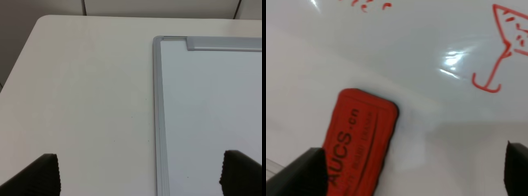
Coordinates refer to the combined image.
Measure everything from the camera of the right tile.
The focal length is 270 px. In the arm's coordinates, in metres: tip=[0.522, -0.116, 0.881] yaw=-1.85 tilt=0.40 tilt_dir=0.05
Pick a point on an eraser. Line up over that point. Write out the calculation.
Eraser: pixel (356, 145)
Going straight down, the gripper lands at: (425, 117)
Gap right in the picture ≈ -0.064 m
Gap up in the picture ≈ -0.025 m
Picture right, in the arm's axes = (cos(yaw), sin(yaw)) = (cos(-1.85), sin(-1.85)) = (-0.276, -0.961)
Picture up, in the arm's axes = (-sin(yaw), cos(yaw)) = (0.961, -0.276)
Move = gap right × picture right + gap up × picture up = -0.064 × (-0.276, -0.961) + (-0.025) × (0.961, -0.276) = (-0.006, 0.068) m
Target = tip + move = (0.522, -0.116) + (-0.006, 0.068) = (0.516, -0.048) m
Length of the move = √((-0.006)² + 0.068²) = 0.068 m
Lined up already (within 0.02 m)? 0.068 ≥ 0.02, so no
